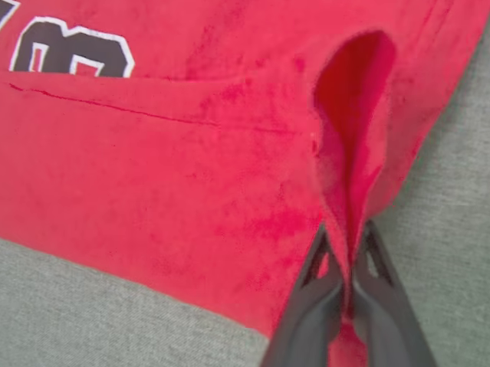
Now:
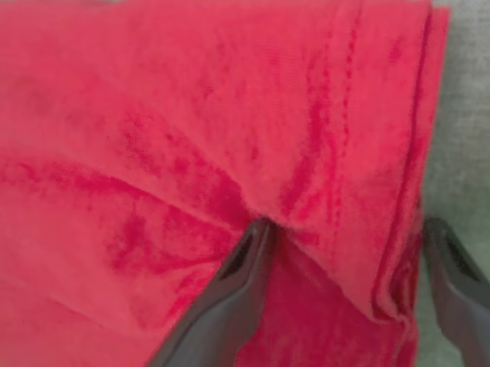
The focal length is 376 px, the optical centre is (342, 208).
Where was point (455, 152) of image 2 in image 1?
[479, 287]
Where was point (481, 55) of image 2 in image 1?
out of view
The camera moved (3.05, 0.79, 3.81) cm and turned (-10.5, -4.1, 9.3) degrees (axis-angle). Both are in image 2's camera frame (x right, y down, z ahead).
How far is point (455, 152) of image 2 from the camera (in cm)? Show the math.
Match in image 1: (479, 287)
Lens distortion: small
With the camera's turn undone = (479, 287) rotated by (10.5, 4.1, -9.3) degrees = (513, 193)
Parallax in x = 513 - 455 = 58 px
Pixels from centre = 513 - 342 = 171 px
Depth = (focal length * move right - pixels from centre * move ahead) / parallax = (376 * 3.05 - 171 * 3.81) / 58 = (1146.8 - 651.51) / 58 = 495.29 / 58 = 8.5 cm
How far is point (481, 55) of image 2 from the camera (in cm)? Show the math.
Match in image 1: out of view, so can't triangulate
Depth ≈ 7.9 cm
